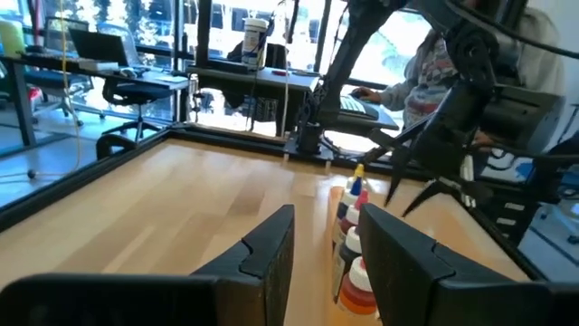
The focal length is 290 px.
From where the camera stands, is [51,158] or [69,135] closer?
[51,158]

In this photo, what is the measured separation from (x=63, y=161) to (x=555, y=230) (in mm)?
4335

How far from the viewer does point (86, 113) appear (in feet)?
11.450

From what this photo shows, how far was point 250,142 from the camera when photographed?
2.533 ft

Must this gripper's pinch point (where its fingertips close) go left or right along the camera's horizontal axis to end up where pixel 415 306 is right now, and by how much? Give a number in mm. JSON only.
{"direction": "right", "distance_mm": 17}

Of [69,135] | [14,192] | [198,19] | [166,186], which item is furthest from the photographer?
[69,135]

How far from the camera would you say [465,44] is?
1.270ft

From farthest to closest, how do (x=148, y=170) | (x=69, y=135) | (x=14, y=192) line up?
(x=69, y=135)
(x=14, y=192)
(x=148, y=170)

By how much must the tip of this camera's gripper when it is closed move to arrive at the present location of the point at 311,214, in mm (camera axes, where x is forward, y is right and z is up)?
(403, 24, -65)

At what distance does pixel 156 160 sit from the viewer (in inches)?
24.32

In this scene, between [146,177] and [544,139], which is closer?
[544,139]

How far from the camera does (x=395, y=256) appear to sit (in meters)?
0.072

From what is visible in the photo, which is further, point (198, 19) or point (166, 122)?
point (166, 122)

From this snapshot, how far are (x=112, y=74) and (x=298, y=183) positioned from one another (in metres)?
1.779

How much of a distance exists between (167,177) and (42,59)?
2.013 metres

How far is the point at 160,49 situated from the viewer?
3.334 m

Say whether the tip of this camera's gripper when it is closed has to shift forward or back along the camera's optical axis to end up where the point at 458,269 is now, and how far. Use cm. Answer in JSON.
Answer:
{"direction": "back", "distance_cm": 5.0}

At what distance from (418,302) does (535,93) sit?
40.9 centimetres

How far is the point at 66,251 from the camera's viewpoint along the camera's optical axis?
337mm

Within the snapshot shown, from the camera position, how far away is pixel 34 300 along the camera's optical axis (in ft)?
0.119

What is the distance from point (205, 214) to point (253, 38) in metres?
1.102

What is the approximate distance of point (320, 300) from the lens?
0.333m

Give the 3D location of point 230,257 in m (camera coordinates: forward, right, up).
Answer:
(0.065, -0.014, -0.020)

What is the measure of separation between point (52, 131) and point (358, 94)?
10.297ft

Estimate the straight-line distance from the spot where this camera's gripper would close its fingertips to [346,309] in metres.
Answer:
0.171

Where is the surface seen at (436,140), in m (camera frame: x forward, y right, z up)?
(0.387, 0.191, 0.034)

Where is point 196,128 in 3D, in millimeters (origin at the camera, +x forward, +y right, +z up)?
(804, -262, 104)
